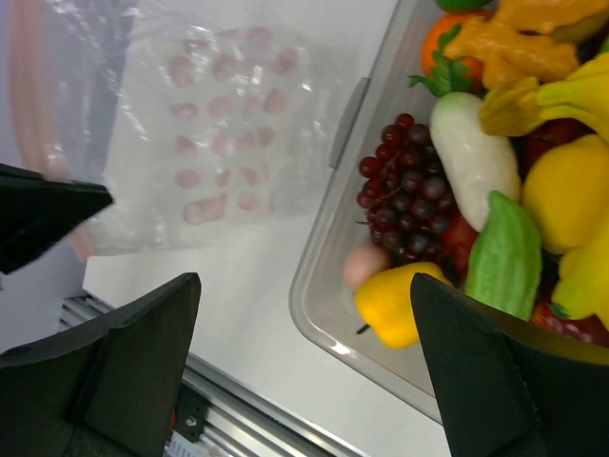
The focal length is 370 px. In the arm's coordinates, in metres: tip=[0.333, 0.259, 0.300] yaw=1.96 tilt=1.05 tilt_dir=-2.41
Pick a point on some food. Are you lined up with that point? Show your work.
Food: at (471, 157)
Where the gripper would land if lowered straight down: (442, 270)
Gap right in the picture ≈ 0.043 m
Gap up in the picture ≈ 0.094 m
Picture right, in the arm's axes = (cos(yaw), sin(yaw)) = (cos(1.96), sin(1.96)) = (-0.379, 0.925)
Picture up, in the arm's axes = (-sin(yaw), cos(yaw)) = (-0.925, -0.379)
Move = gap right * picture right + gap up * picture up = 0.043 * (-0.379, 0.925) + 0.094 * (-0.925, -0.379) = (-0.103, 0.004) m
New position = tip + move = (0.333, 0.259) + (-0.103, 0.004) = (0.230, 0.263) m
Length of the move = sqrt((-0.103)^2 + 0.004^2) = 0.103 m
Lined up (within 0.02 m)? 0.103 >= 0.02, so no
